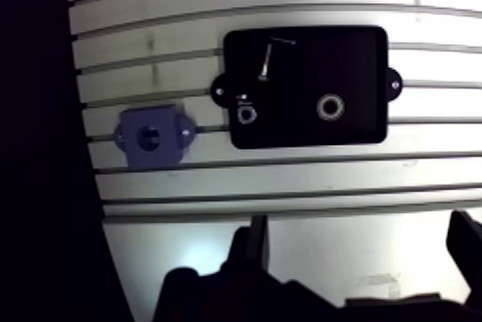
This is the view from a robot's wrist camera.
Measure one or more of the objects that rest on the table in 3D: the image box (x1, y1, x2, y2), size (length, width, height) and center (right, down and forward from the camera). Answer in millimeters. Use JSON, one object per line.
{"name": "purple plastic block", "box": [114, 106, 195, 169], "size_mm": [117, 78, 23], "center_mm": [-120, -34, 494]}

